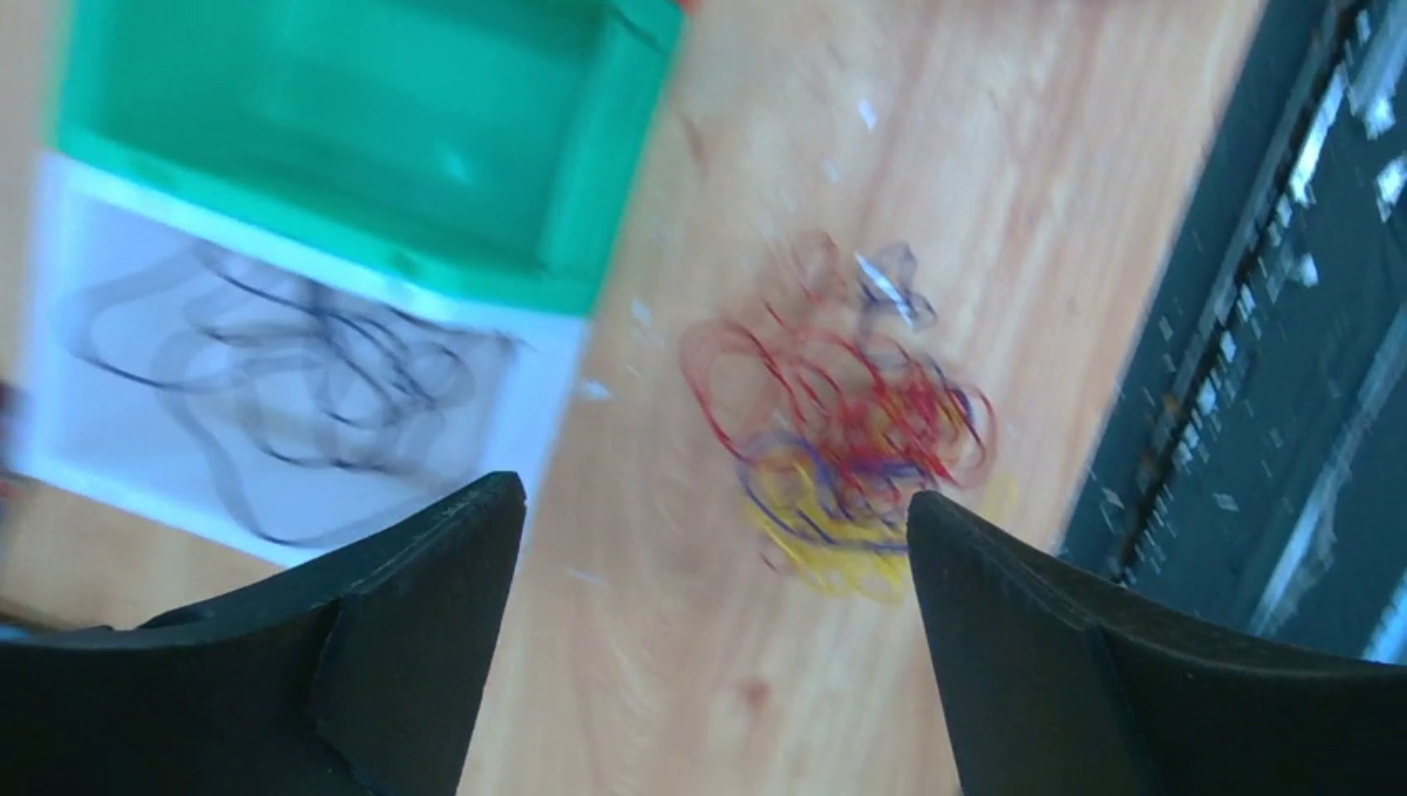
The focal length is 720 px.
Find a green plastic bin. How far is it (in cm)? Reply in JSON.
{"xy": [412, 131], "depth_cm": 30.2}
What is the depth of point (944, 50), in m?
0.29
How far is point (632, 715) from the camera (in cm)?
36.8
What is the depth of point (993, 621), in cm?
10.1
